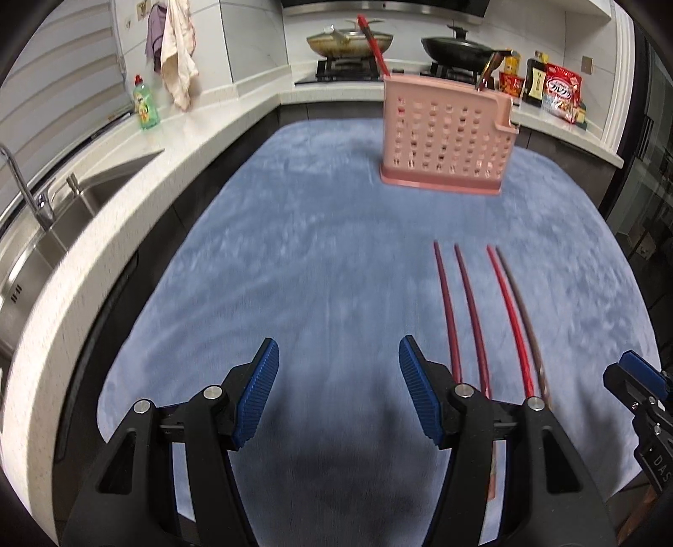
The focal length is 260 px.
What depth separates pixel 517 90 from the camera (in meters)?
0.715

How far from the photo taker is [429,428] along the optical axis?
0.068 metres

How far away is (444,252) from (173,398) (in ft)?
0.945

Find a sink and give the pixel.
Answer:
[63, 211]

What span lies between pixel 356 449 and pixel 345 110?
771 mm

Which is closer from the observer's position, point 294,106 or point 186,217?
point 186,217

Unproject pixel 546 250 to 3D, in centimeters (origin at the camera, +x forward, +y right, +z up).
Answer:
(24.6, 26.2, 2.8)

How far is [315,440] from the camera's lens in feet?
0.486

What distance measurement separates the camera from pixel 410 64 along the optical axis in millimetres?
874

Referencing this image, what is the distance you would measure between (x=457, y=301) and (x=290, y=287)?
0.490 ft

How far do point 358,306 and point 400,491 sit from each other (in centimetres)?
15.0

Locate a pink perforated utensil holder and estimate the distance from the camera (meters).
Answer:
(446, 139), 0.269 meters

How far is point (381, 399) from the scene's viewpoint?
0.165 meters

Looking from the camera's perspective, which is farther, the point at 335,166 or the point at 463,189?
the point at 335,166

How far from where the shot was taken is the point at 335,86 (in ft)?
1.957

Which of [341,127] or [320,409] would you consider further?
[341,127]

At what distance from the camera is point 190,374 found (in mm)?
178

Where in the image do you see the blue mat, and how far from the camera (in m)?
(295, 253), 0.256 m

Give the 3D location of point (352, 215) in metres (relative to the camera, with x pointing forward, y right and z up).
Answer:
(0.290, 0.018, 0.066)

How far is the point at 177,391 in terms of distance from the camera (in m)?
0.167
